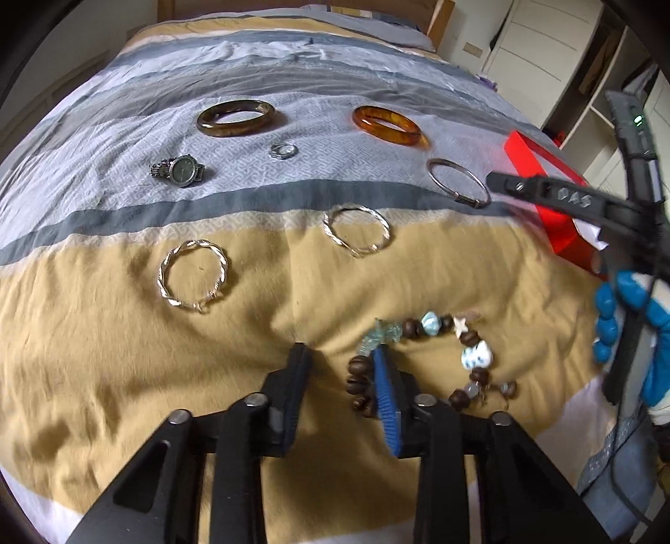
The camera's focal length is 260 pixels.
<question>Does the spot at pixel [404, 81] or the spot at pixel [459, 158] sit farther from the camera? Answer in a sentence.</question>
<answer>The spot at pixel [404, 81] is the farther one.</answer>
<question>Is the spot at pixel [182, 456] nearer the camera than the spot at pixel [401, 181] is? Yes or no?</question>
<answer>yes</answer>
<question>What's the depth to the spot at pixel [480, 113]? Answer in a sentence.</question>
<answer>It's 0.392 m away.</answer>
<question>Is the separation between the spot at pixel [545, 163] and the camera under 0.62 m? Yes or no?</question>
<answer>yes</answer>
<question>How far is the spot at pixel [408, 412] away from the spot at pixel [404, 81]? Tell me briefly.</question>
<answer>Around 0.559 m, point to point.</answer>
